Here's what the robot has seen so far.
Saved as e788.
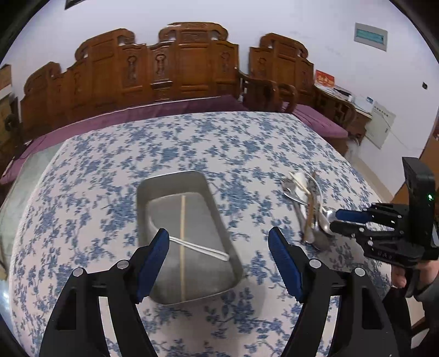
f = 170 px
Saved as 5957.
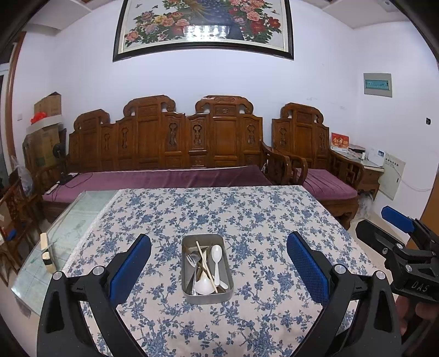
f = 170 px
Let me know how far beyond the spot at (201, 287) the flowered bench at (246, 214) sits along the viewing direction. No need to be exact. Around 33 cm, I think.
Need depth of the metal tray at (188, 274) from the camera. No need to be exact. Approximately 42 cm.
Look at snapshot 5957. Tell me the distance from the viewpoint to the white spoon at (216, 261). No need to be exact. The depth is 46 cm.
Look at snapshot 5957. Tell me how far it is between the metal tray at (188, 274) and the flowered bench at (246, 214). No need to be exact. Best guess: 37 cm.
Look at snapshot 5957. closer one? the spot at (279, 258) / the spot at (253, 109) Going with the spot at (279, 258).
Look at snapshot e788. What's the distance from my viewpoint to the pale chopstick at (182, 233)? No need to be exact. The depth is 27 cm.
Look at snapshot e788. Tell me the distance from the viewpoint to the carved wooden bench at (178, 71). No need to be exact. It's 100 cm away.
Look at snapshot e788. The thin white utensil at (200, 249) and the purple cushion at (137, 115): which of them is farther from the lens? The purple cushion, I'd say.
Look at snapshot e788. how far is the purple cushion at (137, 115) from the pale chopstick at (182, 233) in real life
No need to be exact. Approximately 92 cm.
